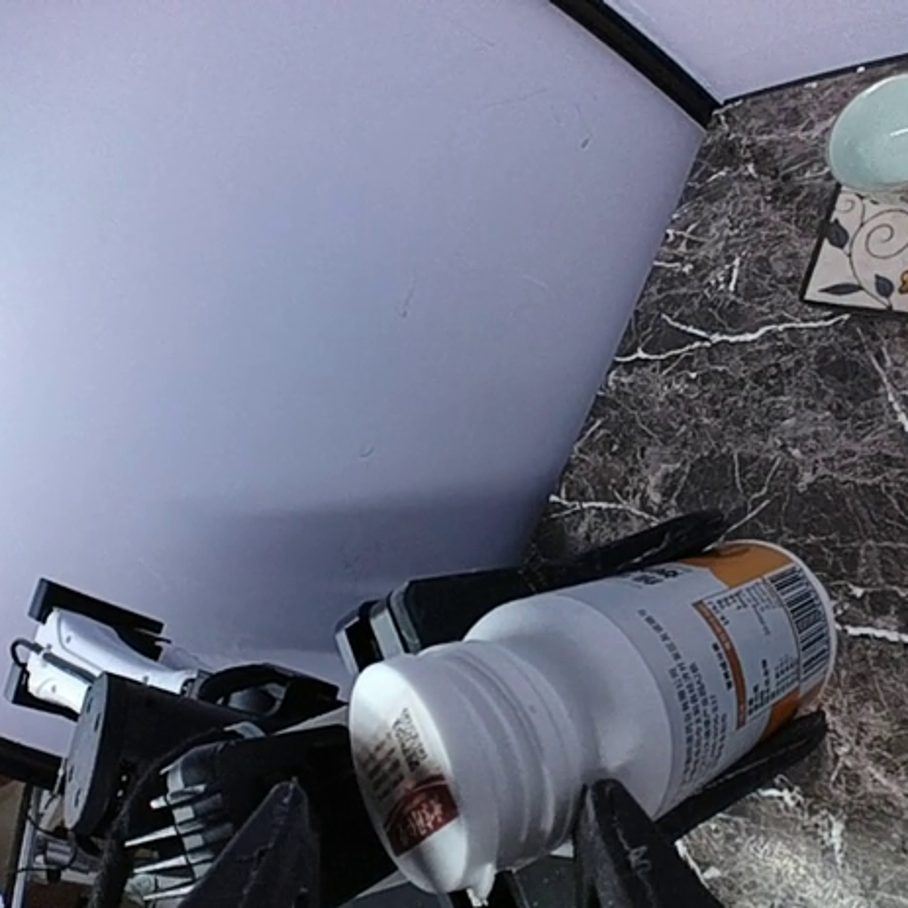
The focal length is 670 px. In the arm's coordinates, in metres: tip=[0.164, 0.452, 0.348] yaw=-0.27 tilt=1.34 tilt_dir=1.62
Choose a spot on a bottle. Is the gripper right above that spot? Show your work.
Bottle: at (644, 677)
Spot straight below the gripper: (447, 812)
Error right in the image ~ 0.024 m
Error up in the image ~ 0.020 m
Image right, in the arm's axes = (cos(yaw), sin(yaw)) = (cos(-0.27), sin(-0.27)) = (0.964, -0.267)
Image up, in the arm's axes = (-sin(yaw), cos(yaw)) = (0.267, 0.964)
Move = error right * image right + error up * image up = 0.024 * (0.964, -0.267) + 0.020 * (0.267, 0.964) = (0.028, 0.013) m
New position = tip + move = (0.164, 0.452) + (0.028, 0.013) = (0.192, 0.465) m
Distance to move = sqrt(0.028**2 + 0.013**2) = 0.031 m
Lined up (within 0.02 m)? 0.031 >= 0.02, so no
